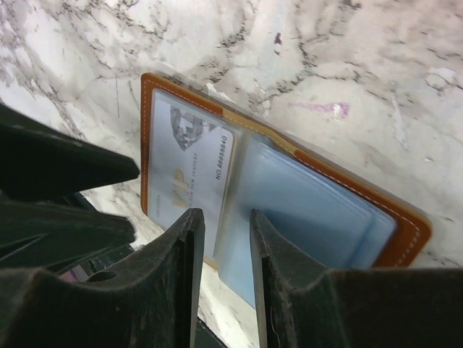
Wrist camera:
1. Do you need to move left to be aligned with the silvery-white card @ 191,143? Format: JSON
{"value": true}
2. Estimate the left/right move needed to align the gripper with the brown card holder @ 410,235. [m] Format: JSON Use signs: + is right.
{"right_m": 0.07}
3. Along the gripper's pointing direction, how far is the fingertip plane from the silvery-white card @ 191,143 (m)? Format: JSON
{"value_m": 0.04}
